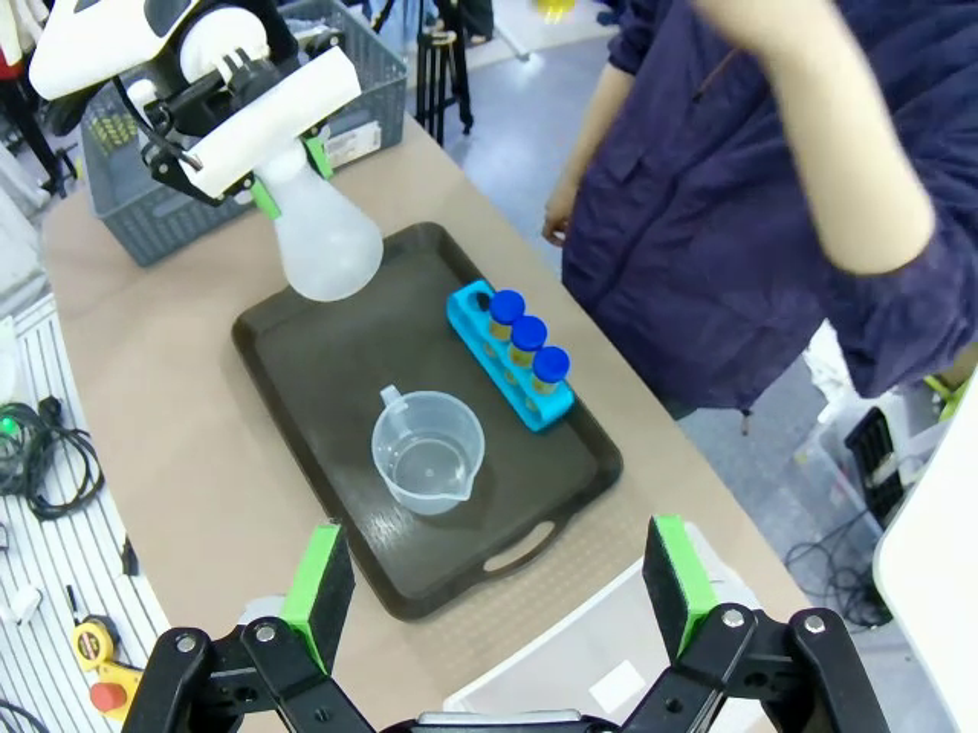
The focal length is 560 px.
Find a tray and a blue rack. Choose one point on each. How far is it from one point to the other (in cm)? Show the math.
Tray: pixel (321, 359), depth ≈ 61.0 cm
Blue rack: pixel (538, 411), depth ≈ 55.6 cm
Difference in the image plane ≈ 24.6 cm
Depth difference = 61.0 - 55.6 = 5.4 cm
Distance = sqrt(difference in the image plane^2 + depth difference^2) = sqrt(24.6^2 + 5.4^2) = 25.2 cm
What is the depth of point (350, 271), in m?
0.415
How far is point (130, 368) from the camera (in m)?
0.585
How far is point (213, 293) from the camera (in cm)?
63.6
